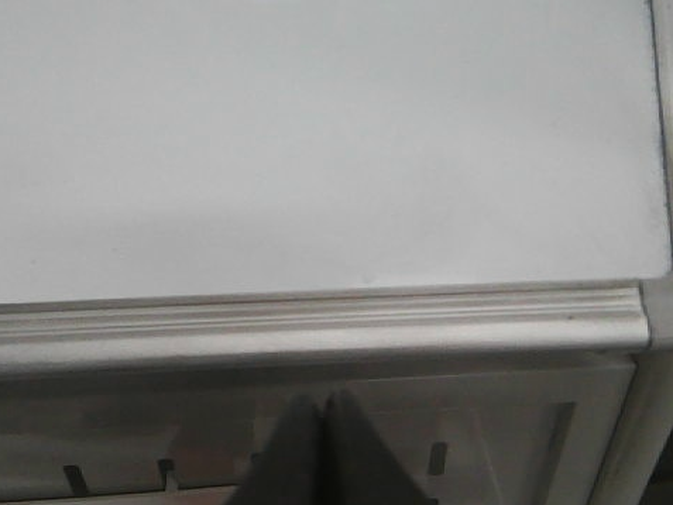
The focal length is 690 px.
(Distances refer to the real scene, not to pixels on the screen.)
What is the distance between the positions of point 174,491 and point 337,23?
21.7 centimetres

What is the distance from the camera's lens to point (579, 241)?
0.205 meters

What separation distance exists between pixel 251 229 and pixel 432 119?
0.209 feet

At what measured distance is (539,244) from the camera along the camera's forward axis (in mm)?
204

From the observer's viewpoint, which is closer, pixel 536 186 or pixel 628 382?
pixel 536 186

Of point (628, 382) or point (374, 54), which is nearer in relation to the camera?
point (374, 54)

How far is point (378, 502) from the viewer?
7.9 cm

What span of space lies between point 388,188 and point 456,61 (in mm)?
45

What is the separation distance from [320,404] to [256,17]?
4.77 inches

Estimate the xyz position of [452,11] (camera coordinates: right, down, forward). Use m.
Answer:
(0.035, -0.074, 0.214)

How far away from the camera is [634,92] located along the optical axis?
211mm

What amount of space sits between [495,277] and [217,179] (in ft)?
0.284

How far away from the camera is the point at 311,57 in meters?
0.211

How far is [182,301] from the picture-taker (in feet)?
0.653

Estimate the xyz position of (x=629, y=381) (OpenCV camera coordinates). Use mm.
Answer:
(103, 45, 245)

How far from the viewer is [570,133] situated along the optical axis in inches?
8.22

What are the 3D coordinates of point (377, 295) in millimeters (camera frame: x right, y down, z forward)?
(12, 13, 201)

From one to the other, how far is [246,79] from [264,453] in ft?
0.469

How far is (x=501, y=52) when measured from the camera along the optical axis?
0.695 ft

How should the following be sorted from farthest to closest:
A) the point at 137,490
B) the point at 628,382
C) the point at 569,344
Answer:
1. the point at 137,490
2. the point at 628,382
3. the point at 569,344

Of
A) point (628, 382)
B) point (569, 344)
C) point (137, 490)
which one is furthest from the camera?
point (137, 490)

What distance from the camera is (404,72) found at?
211 mm

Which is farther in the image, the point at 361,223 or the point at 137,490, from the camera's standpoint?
the point at 137,490
